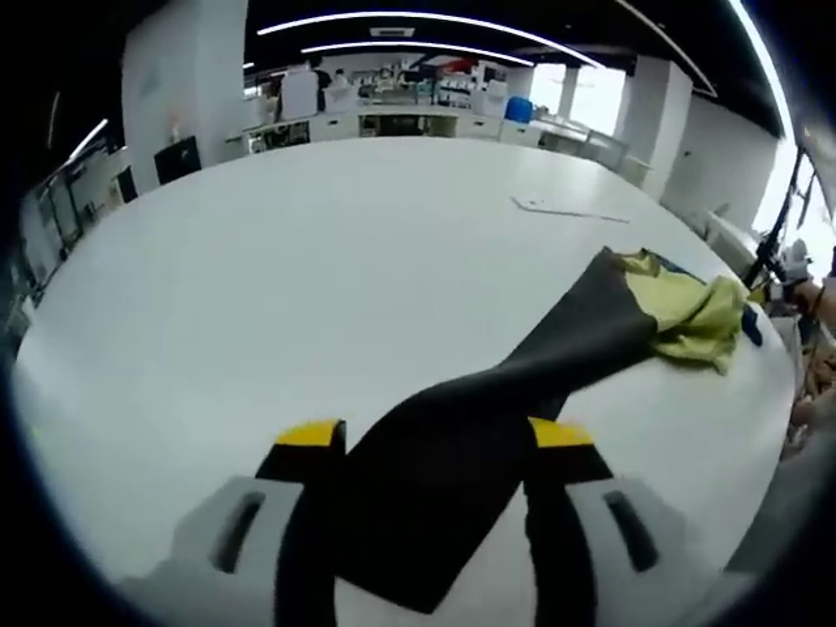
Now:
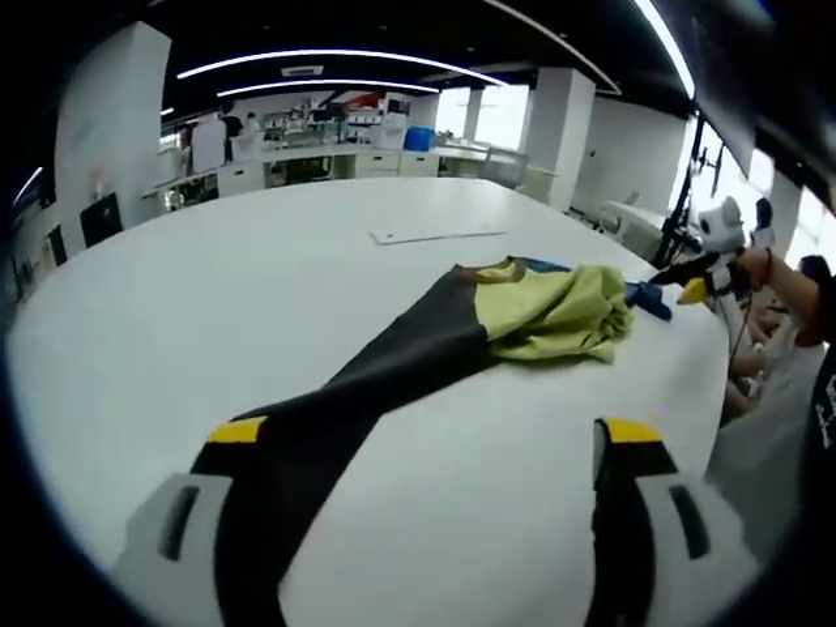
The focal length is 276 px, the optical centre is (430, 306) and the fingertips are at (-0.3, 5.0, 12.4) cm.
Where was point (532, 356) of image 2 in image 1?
[681, 355]
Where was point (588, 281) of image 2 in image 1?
[725, 292]
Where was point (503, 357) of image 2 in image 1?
[659, 351]
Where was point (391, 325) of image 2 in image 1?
[560, 301]
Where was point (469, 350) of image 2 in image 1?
[642, 340]
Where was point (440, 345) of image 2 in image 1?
[621, 330]
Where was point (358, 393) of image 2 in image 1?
[543, 372]
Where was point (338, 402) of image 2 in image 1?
[523, 382]
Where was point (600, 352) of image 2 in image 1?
[720, 362]
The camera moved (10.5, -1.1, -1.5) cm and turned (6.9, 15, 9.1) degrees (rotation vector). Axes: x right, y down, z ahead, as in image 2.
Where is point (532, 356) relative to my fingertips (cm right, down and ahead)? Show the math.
In image 1: (681, 355)
Lens distortion: too large to triangulate
Depth by eye ≈ 26.3 cm
Right of the camera ≈ 10.3 cm
Down from the camera ≈ 5.1 cm
From the fingertips = (right, down, depth) - fingertips = (10.3, 5.1, 26.3) - (-0.3, 5.0, 12.4) = (10.6, 0.1, 13.9) cm
Is that point where the fingertips would close? no
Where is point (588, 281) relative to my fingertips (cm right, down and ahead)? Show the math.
In image 1: (725, 292)
Lens distortion: too large to triangulate
Depth by eye ≈ 28.0 cm
Right of the camera ≈ 18.2 cm
Down from the camera ≈ -2.9 cm
From the fingertips = (right, down, depth) - fingertips = (18.2, -2.9, 28.0) - (-0.3, 5.0, 12.4) = (18.5, -7.9, 15.6) cm
Is that point where the fingertips would close? no
